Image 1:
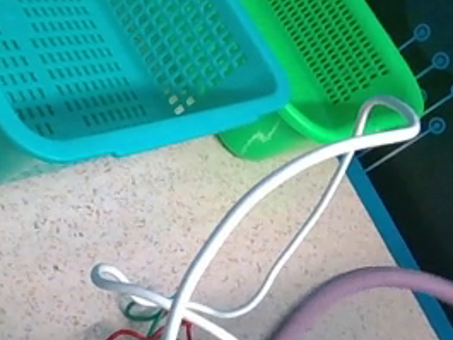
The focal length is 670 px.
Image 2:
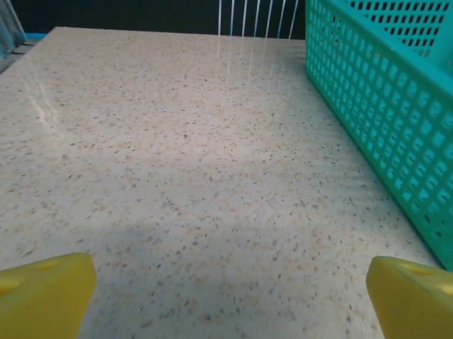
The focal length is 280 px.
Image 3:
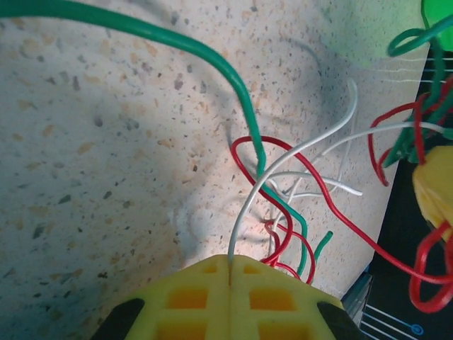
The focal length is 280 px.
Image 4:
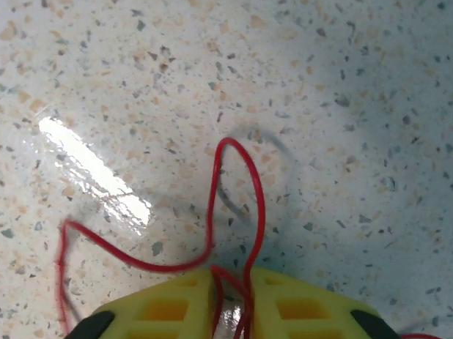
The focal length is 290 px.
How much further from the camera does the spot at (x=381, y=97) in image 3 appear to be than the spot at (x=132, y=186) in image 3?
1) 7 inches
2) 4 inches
1
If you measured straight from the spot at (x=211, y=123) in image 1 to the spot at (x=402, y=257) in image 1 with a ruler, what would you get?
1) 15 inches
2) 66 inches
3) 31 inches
1
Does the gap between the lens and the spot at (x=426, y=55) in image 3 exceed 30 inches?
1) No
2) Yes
1
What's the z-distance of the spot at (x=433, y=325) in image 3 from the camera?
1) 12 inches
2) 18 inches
2
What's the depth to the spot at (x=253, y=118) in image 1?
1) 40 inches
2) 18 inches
2
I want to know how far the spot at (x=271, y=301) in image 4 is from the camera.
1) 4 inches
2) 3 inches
2
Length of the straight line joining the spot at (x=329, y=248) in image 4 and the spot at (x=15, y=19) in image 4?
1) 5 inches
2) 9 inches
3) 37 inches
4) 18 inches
1
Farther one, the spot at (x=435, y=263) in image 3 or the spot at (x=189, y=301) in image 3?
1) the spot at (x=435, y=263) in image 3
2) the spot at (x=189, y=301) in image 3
1
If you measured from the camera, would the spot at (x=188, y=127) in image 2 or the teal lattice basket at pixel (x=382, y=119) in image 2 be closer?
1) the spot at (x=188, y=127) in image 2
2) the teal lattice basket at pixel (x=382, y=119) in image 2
2
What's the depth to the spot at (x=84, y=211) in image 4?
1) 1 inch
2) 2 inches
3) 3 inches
3
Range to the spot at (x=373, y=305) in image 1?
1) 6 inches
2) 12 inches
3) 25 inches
3
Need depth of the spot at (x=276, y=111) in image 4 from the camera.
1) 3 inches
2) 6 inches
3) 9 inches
1
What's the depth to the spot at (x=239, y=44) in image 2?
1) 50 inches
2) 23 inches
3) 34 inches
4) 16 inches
4
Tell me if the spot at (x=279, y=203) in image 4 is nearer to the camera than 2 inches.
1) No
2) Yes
1
